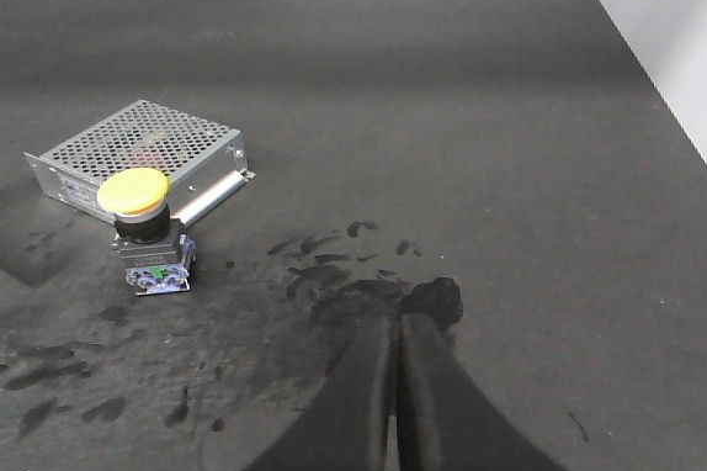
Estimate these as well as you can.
Which way must you shift to be aligned with the yellow-capped push-button switch: left or right?

left

How far is the yellow-capped push-button switch from me, looking through this camera in centimeters?

about 34.2 centimetres

